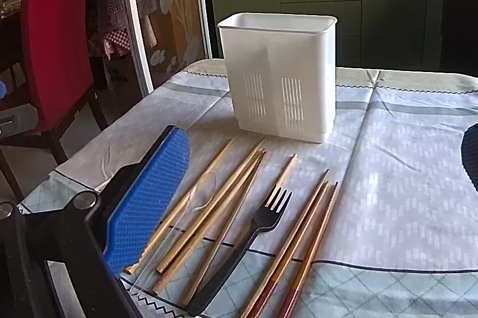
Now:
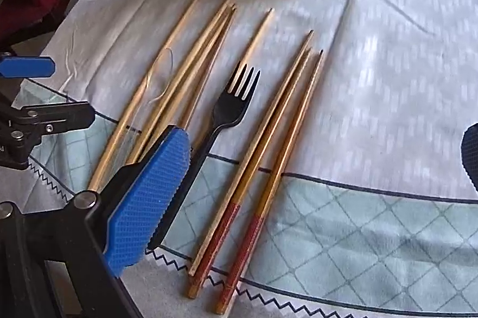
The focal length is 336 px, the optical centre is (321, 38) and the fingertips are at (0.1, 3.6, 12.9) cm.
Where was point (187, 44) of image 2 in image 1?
[226, 173]
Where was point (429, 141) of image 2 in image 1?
[423, 237]
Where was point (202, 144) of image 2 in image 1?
[243, 243]
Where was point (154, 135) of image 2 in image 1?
[197, 235]
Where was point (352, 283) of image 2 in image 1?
out of view
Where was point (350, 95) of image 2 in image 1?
[361, 210]
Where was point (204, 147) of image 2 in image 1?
[245, 245]
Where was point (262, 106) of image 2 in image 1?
[292, 218]
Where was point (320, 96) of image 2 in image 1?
[338, 211]
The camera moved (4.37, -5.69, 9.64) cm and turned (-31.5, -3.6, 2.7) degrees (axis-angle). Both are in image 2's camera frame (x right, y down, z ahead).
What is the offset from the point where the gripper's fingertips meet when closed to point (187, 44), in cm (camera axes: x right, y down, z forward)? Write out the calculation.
In image 1: (226, 173)
Lens distortion: noticeable, but triangulation still works here
Without the rotation = (226, 173) rotated by (31.5, 3.6, -2.7) degrees = (256, -16)
Parallax in x = 256 - 187 = 69 px
Pixels from centre = 256 - 321 = -65 px
Depth = (focal length · move right - pixels from centre · move ahead) / parallax = (336 · 4.37 - (-65) · 9.64) / 69 = (1468.32 - (-626.6)) / 69 = 2094.92 / 69 = 30.4 cm
Right of the camera ≈ -12.8 cm
Down from the camera ≈ 0.6 cm
From the fingertips = (right, down, depth) - fingertips = (-12.8, 0.6, 30.4) - (0.1, 3.6, 12.9) = (-12.9, -3.0, 17.5) cm
Would the fingertips close on that exact spot? no
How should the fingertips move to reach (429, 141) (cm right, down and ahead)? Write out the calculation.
In image 1: (423, 237)
Lens distortion: too large to triangulate
Depth by eye ≈ 22.7 cm
Right of the camera ≈ 7.9 cm
Down from the camera ≈ 7.5 cm
From the fingertips = (right, down, depth) - fingertips = (7.9, 7.5, 22.7) - (0.1, 3.6, 12.9) = (7.8, 3.9, 9.8) cm
Would the fingertips close on that exact spot? no
